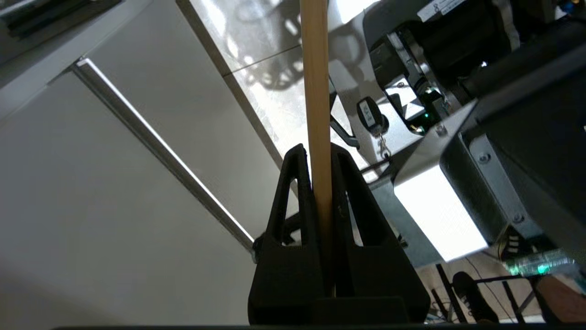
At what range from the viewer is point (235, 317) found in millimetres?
477

